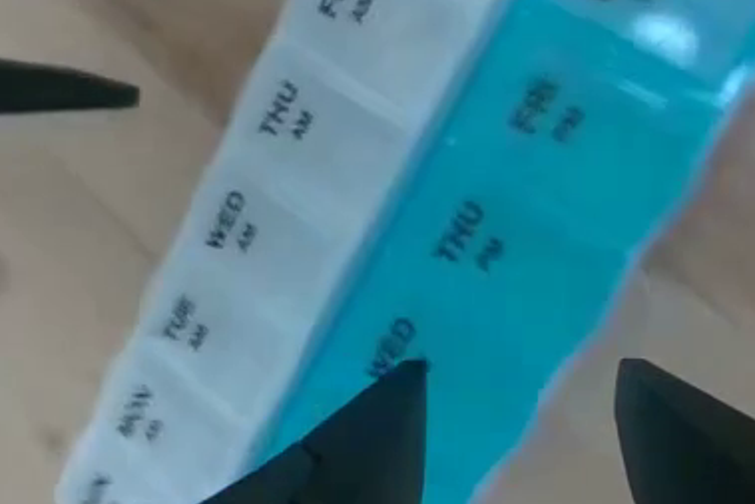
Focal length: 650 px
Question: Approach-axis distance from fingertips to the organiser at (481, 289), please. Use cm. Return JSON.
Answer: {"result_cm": 2}

